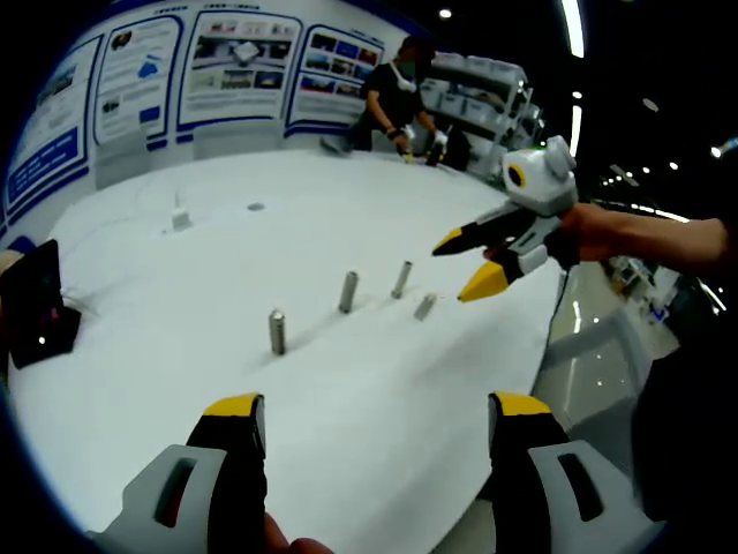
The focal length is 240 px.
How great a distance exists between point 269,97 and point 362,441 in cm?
234.6

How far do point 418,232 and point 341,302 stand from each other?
31.8 cm

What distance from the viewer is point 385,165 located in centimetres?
107.9

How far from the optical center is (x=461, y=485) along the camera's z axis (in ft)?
0.532

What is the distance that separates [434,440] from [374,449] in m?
0.061

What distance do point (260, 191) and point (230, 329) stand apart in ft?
1.415

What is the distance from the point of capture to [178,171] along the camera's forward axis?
585mm

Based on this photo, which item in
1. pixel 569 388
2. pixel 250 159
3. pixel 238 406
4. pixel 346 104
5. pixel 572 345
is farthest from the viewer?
pixel 346 104

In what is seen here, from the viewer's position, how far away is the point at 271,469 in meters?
0.147

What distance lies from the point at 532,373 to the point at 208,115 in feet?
7.598

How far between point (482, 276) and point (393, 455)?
0.182 metres

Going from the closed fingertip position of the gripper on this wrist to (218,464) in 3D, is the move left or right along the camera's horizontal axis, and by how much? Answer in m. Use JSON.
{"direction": "left", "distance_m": 0.050}

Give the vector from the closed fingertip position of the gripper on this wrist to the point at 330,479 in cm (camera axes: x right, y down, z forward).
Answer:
(-3.9, 10.6, 3.8)

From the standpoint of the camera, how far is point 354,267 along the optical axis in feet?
1.264

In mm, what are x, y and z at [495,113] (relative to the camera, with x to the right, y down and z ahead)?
(1263, -1744, 1847)

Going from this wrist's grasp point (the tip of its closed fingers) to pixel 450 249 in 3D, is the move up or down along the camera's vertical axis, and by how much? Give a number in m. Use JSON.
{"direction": "up", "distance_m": 0.100}

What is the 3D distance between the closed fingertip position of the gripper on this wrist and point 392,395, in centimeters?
13.2

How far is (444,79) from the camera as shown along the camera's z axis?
6.918ft

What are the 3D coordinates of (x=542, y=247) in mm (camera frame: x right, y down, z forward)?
(152, -32, 180)

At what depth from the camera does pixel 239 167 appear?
670 mm

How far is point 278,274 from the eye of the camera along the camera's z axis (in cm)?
33.1

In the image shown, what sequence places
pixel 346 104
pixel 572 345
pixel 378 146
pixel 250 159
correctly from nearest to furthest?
pixel 572 345, pixel 250 159, pixel 378 146, pixel 346 104

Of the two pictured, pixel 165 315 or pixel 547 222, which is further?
pixel 165 315

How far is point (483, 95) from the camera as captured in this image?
2572mm

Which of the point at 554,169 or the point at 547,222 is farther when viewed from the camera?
the point at 547,222

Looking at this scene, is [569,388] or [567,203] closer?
[567,203]

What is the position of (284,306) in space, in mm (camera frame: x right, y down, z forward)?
(-110, 29, 290)
